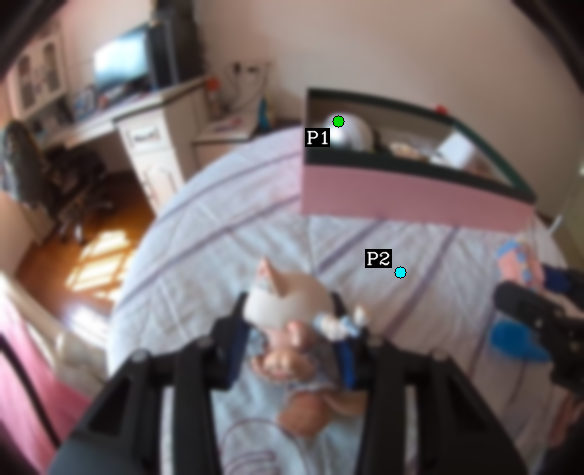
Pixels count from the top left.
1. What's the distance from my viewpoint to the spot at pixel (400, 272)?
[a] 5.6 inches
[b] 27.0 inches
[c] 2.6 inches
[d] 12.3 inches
a
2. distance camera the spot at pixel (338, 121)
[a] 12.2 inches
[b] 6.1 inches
b
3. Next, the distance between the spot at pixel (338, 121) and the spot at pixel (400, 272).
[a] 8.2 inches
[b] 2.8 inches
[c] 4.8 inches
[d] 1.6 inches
c
